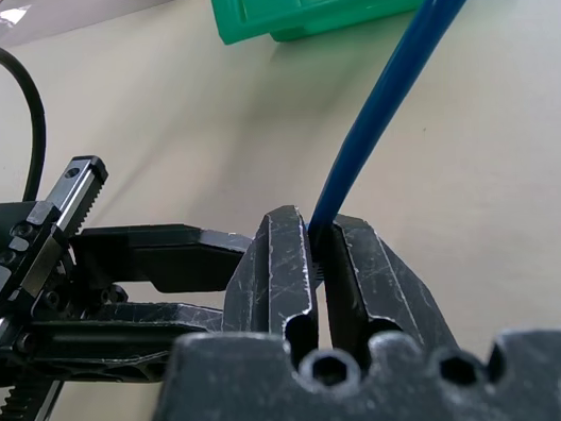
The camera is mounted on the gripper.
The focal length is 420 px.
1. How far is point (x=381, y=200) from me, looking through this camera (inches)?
Roughly 5.8 inches
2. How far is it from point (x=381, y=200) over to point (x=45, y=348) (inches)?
Roughly 4.5 inches
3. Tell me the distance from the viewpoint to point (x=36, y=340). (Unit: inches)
Roughly 4.6 inches
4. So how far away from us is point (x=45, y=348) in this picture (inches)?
Roughly 4.5 inches
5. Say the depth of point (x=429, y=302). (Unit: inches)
Roughly 2.8 inches
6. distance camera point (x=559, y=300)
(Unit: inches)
Roughly 4.2 inches
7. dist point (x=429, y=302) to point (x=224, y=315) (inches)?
Roughly 1.3 inches
